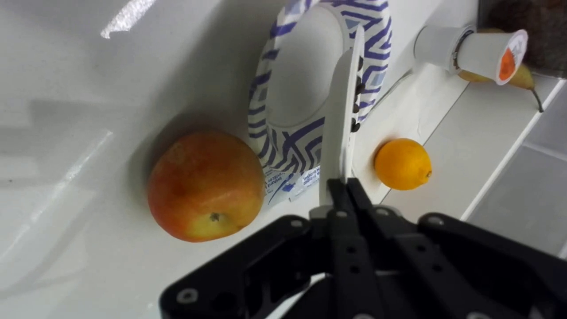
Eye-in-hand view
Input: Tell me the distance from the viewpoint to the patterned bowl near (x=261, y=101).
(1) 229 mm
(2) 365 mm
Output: 1
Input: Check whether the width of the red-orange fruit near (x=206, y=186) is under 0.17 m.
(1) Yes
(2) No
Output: 1
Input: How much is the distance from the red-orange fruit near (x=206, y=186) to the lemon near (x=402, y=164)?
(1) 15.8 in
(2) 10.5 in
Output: 2
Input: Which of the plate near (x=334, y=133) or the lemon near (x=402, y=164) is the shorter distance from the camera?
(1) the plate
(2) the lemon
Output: 1
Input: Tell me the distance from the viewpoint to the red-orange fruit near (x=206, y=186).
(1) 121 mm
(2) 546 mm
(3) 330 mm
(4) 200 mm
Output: 4
